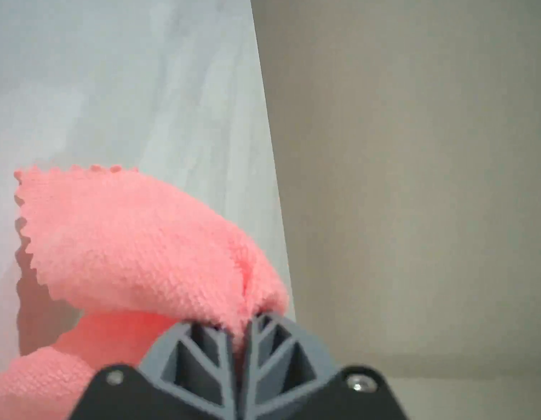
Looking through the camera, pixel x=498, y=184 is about 0.77 m away.
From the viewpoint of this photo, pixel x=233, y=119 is 0.48 m away.
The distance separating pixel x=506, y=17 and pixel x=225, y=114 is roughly 0.61 m.
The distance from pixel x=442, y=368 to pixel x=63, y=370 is 1.21 m.
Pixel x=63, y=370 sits 0.13 m from the camera.
